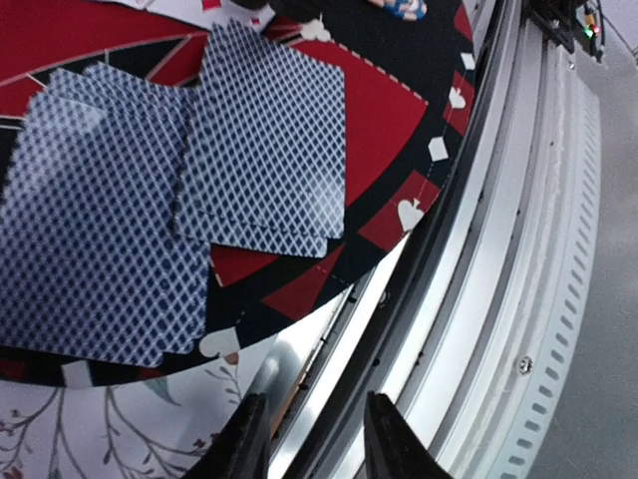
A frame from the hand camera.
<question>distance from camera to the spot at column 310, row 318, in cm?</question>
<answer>12.9 cm</answer>
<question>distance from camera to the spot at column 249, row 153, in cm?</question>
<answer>11.8 cm</answer>
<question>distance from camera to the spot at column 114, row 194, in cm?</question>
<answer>9.5 cm</answer>
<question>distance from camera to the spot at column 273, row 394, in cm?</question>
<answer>12.0 cm</answer>
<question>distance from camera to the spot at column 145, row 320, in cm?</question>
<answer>9.2 cm</answer>
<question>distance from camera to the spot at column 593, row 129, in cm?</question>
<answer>22.3 cm</answer>
